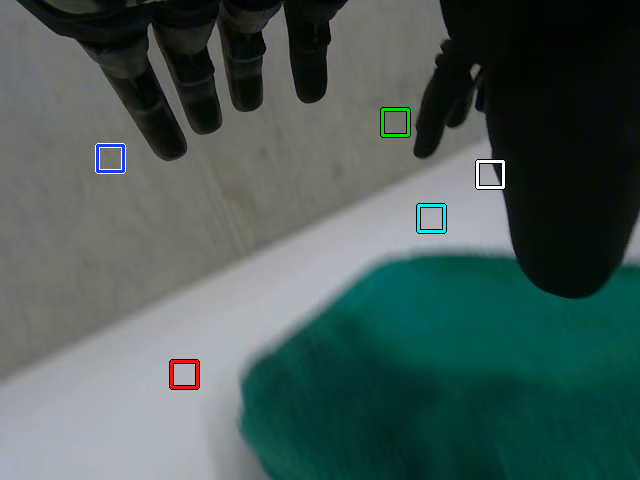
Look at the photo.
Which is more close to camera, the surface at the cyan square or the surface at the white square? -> The surface at the cyan square.
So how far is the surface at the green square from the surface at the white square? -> 8.1 in.
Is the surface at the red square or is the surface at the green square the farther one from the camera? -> The surface at the green square.
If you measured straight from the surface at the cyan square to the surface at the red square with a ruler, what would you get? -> 14.0 in.
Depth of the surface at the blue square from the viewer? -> 21.5 in.
